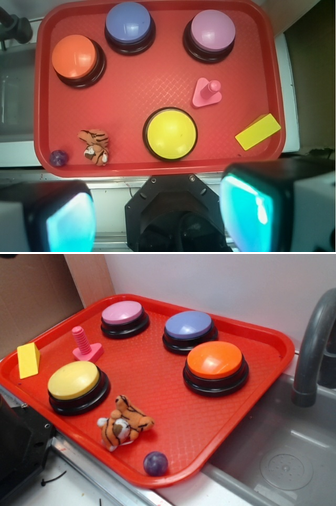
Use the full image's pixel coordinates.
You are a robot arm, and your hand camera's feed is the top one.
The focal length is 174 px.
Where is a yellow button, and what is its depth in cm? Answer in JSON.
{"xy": [171, 133], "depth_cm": 24.7}
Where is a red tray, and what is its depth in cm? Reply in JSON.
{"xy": [157, 78], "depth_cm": 28.6}
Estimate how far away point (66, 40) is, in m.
0.25
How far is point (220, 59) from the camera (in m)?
0.28
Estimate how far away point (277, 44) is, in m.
0.31
